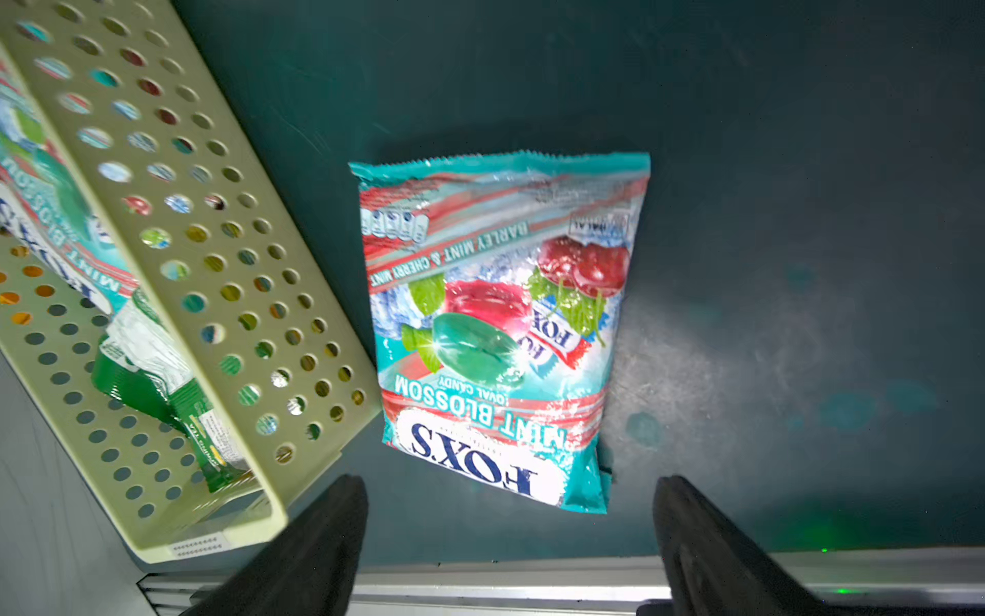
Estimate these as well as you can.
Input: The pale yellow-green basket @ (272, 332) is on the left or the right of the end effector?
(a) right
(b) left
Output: (b) left
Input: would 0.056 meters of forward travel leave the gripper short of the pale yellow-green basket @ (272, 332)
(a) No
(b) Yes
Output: (b) Yes
